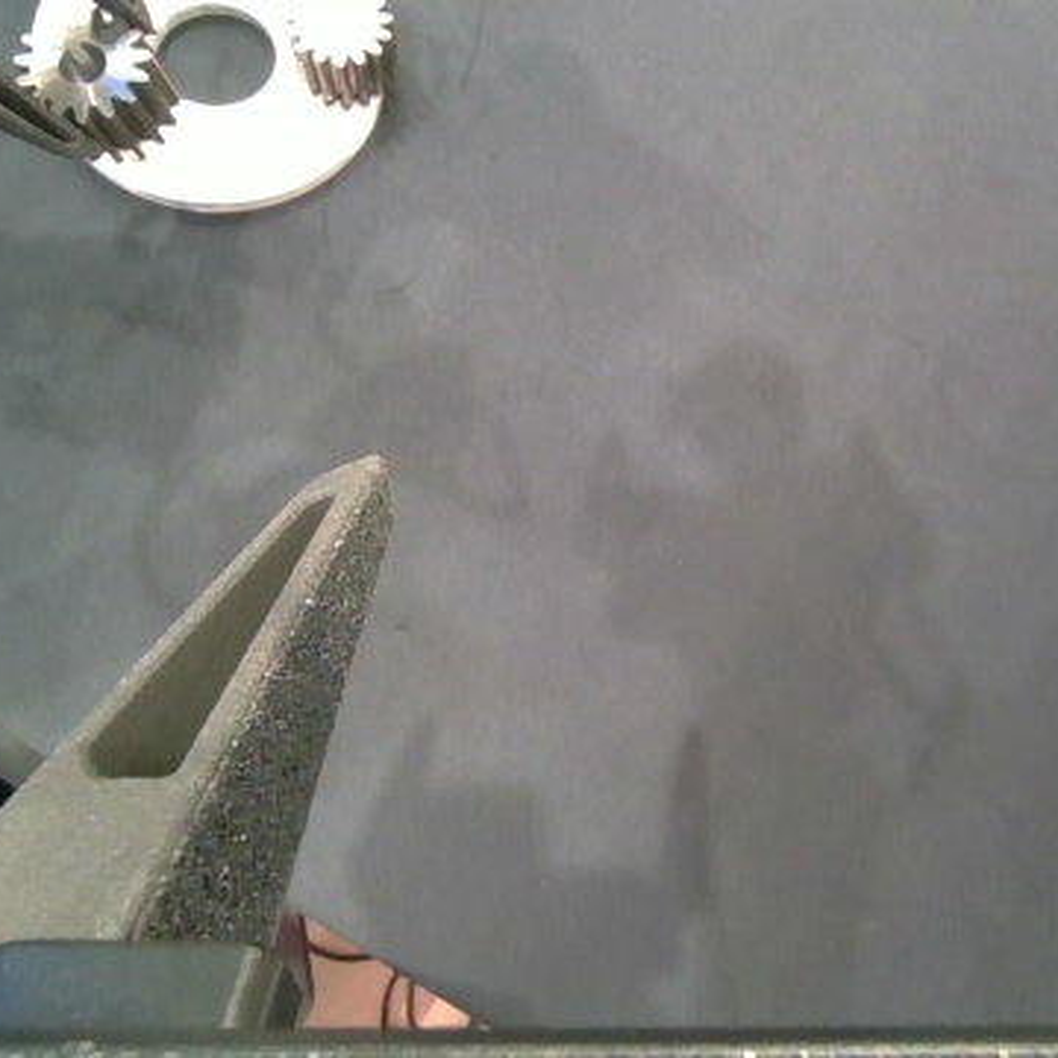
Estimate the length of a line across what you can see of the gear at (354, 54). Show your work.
Actual size: about 3.7 cm
Endpoints: (295, 54), (389, 54)
Size in the image = 389 - 295 = 94 px
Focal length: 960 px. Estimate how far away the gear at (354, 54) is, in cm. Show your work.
Depth = focal length * actual size / size in the image = 960 * 3.7 / 94 = 37.8 cm
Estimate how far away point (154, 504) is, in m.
0.364
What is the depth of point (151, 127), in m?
0.369
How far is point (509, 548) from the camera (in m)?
0.385
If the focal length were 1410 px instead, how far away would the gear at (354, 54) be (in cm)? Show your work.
Depth = focal length * actual size / size in the image = 1410 * 3.7 / 94 = 55.5 cm
